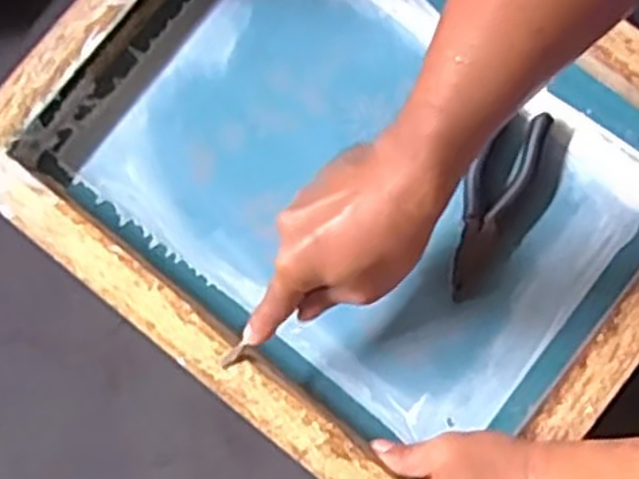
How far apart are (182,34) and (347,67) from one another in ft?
0.42

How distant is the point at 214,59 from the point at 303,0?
3.12 inches

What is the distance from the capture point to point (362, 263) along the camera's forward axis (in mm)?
510

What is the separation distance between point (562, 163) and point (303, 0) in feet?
0.74

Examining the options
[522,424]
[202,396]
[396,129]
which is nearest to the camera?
[396,129]

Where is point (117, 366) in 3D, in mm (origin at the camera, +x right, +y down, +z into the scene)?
(-143, 91, 652)

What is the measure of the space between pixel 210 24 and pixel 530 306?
1.028ft

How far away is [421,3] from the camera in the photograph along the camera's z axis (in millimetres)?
637

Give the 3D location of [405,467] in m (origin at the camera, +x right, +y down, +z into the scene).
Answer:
(0.057, 0.150, 0.577)

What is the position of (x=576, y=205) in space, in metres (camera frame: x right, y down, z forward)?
(0.183, -0.024, 0.607)

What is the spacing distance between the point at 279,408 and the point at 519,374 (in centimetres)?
16.8

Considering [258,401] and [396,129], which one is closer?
[396,129]

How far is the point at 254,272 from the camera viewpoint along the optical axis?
0.65 metres

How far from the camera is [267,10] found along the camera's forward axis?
2.145 feet

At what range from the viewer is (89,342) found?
0.65 metres

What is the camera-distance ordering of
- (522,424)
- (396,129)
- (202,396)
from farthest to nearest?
(202,396), (522,424), (396,129)

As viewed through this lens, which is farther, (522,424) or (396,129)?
(522,424)

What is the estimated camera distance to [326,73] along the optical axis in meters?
0.65

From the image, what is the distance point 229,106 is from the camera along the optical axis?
65.7 centimetres

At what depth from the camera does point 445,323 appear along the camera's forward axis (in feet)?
2.02

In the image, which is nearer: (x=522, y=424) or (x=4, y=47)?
(x=522, y=424)

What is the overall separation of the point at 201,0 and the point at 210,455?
33.2 centimetres

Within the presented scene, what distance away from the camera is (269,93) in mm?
656
